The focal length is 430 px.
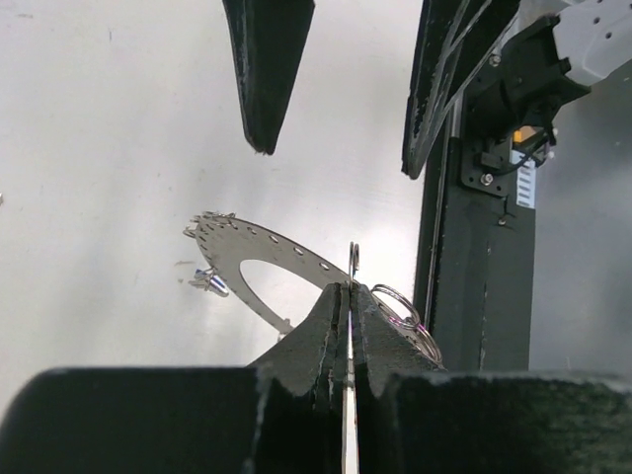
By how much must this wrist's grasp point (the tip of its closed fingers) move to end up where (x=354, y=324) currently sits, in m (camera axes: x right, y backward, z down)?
(-0.003, 0.045, 0.002)

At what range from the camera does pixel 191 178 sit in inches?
16.57

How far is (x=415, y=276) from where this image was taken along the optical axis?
18.11 inches

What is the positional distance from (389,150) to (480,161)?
0.11m

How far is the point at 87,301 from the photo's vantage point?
1.235 ft

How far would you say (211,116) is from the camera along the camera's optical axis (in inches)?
17.29

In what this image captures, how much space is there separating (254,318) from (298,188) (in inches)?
5.44

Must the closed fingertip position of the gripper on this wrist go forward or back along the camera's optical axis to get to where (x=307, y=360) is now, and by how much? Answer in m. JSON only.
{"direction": "back", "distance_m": 0.067}

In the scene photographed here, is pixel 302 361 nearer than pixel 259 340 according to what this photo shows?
Yes

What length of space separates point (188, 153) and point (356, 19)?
0.26m

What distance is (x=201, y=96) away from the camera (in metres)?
0.44

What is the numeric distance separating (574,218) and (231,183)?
44.1cm

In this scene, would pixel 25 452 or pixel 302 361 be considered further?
pixel 302 361

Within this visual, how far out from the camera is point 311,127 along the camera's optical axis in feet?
1.52

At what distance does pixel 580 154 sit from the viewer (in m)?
0.57

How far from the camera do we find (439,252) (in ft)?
1.57

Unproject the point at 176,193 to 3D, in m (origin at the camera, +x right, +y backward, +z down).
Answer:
(-0.130, -0.414, -0.041)

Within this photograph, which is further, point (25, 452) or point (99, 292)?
point (99, 292)

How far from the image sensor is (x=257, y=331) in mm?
406

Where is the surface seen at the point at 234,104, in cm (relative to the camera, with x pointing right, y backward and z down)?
(-8.2, -44.7, -13.5)

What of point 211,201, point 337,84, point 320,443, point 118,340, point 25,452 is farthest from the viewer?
point 337,84

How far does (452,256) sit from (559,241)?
16.5 centimetres

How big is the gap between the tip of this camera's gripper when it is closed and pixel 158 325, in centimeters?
28.6

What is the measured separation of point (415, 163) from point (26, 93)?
15.66 inches

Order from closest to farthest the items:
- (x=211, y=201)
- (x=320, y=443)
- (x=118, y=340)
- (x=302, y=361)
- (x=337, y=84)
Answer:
1. (x=320, y=443)
2. (x=302, y=361)
3. (x=118, y=340)
4. (x=211, y=201)
5. (x=337, y=84)

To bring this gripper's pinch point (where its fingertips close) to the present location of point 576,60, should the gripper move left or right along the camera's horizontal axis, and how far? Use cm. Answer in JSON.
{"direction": "right", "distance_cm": 22.8}

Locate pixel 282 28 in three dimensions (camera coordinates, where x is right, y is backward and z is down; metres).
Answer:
(-0.011, -0.146, -0.070)
